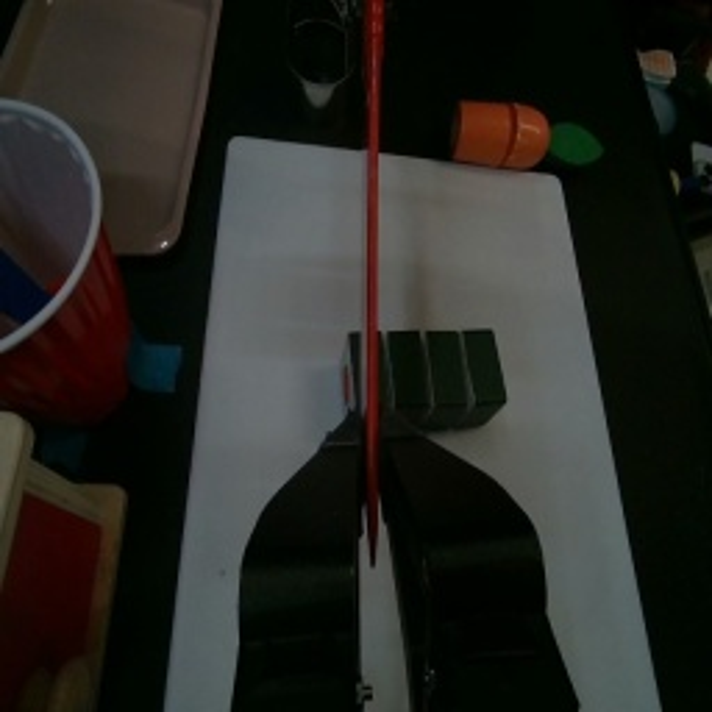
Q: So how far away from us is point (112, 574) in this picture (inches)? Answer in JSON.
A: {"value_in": 8.7}
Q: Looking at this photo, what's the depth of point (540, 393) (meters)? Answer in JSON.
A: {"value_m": 0.290}
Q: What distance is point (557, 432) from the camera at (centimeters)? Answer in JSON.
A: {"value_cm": 28.3}
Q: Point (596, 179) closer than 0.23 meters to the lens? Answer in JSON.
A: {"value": false}
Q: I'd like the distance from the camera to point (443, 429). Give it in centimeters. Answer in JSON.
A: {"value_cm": 26.9}
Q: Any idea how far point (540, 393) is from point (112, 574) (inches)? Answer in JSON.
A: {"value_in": 10.6}
